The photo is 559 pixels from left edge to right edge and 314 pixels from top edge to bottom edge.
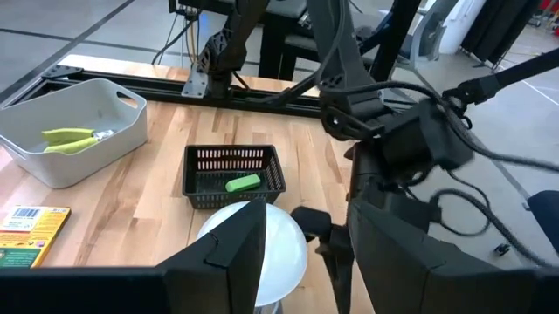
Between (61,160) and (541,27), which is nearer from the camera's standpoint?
(61,160)

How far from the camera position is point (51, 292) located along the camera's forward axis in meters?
0.036

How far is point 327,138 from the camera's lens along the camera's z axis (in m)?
0.651

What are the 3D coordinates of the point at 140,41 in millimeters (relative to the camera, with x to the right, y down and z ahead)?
(-1386, -1157, 2741)

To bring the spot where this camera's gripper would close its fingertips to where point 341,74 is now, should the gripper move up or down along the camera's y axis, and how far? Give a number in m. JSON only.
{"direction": "up", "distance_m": 0.121}

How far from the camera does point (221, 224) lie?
81 millimetres

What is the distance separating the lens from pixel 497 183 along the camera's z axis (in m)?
1.940

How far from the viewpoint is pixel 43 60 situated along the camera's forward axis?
2222 millimetres

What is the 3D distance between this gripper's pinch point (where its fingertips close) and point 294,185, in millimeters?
414

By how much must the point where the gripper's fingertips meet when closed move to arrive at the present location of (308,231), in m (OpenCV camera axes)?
(0.017, 0.053, 0.173)

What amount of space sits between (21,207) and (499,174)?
8.266 feet

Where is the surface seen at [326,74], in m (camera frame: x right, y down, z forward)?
(0.056, -0.107, 0.355)

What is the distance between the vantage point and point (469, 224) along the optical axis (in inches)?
63.44

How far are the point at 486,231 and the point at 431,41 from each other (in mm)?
1407

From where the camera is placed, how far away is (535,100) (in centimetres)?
314.7

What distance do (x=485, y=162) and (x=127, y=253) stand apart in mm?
2443

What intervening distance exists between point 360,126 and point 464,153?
10.4cm

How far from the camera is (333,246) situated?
281 millimetres

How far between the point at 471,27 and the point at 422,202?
4332 mm

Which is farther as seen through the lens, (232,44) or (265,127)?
(265,127)

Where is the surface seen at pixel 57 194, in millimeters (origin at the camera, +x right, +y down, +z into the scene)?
(-341, 54, 425)

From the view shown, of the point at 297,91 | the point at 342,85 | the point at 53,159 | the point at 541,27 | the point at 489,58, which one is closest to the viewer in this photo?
the point at 342,85

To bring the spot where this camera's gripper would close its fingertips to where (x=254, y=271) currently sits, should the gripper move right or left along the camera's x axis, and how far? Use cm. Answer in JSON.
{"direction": "left", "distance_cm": 1.8}

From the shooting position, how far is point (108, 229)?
0.398 metres

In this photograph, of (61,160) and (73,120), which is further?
(73,120)

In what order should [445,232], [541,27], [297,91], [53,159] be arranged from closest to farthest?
1. [53,159]
2. [297,91]
3. [445,232]
4. [541,27]

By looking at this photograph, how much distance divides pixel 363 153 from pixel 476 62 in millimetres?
4456
